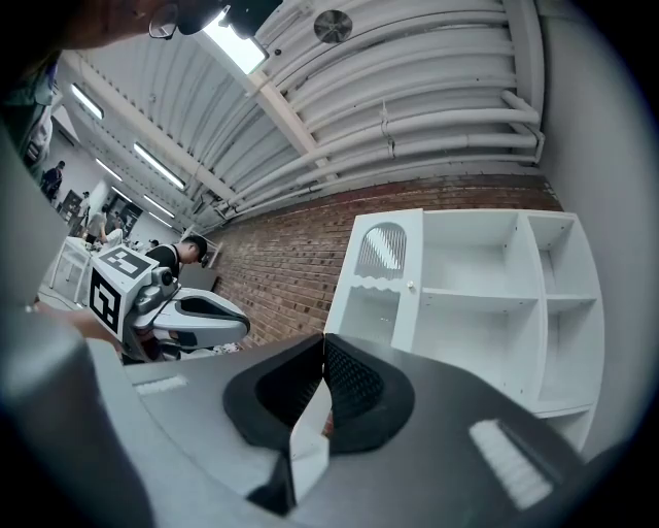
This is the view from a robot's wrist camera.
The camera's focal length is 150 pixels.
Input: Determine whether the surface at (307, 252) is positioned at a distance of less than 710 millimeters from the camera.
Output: No.
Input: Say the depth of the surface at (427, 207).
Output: 875 millimeters.
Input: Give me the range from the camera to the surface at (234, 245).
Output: 2201 millimeters.
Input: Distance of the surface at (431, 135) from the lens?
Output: 727 millimeters.
